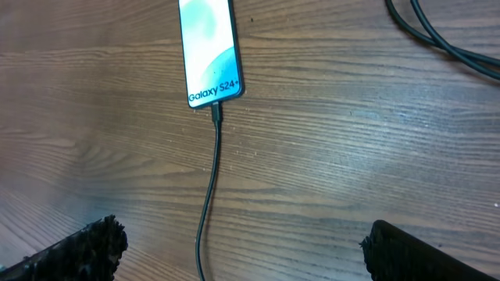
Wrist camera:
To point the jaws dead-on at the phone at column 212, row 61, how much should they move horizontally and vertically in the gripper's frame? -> Move the gripper 4.3 centimetres to the left and 3.1 centimetres up.
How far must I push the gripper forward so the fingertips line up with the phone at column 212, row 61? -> Around 23.7 centimetres to go.
